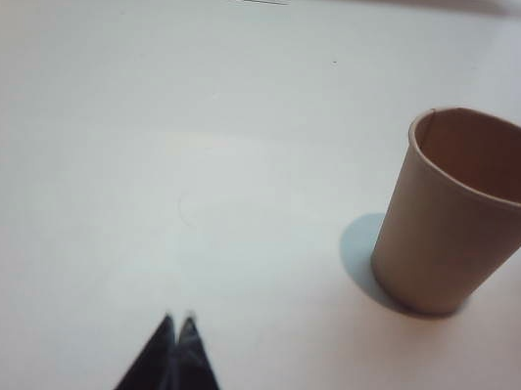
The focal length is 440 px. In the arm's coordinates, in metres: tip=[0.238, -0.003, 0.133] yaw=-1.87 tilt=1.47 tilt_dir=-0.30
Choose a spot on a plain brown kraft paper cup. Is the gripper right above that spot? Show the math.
Plain brown kraft paper cup: at (453, 212)
Going straight down, the gripper lands: below the picture
Gap right in the picture ≈ 0.111 m
Gap up in the picture ≈ 0.090 m
Picture right, in the arm's axes = (cos(yaw), sin(yaw)) = (cos(-1.87), sin(-1.87)) = (-0.295, -0.956)
Picture up, in the arm's axes = (-sin(yaw), cos(yaw)) = (0.956, -0.295)
Move = gap right × picture right + gap up × picture up = 0.111 × (-0.295, -0.956) + 0.090 × (0.956, -0.295) = (0.053, -0.133) m
New position = tip + move = (0.238, -0.003) + (0.053, -0.133) = (0.291, -0.136) m
Length of the move = √(0.053² + (-0.133)²) = 0.143 m
Lined up (within 0.02 m)? 0.143 ≥ 0.02, so no
